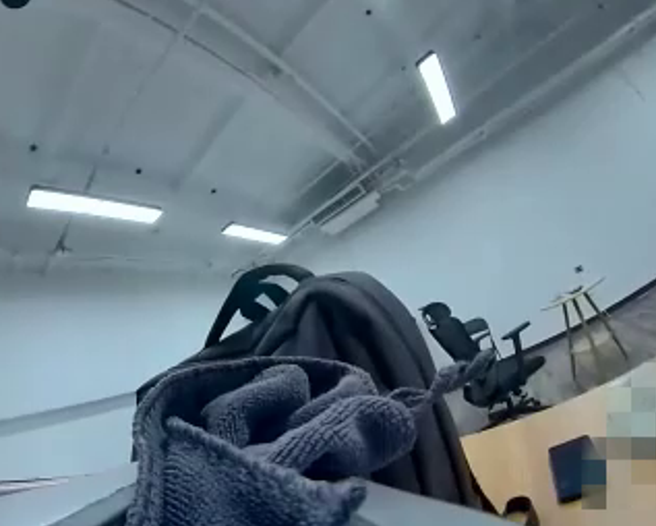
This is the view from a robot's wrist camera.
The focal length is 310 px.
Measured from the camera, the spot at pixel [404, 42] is 3.32 m away.
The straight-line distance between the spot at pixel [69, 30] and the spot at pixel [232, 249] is 3.78 m.
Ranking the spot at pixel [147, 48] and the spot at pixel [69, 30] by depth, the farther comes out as the spot at pixel [147, 48].
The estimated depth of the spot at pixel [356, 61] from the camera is 3.24 m.
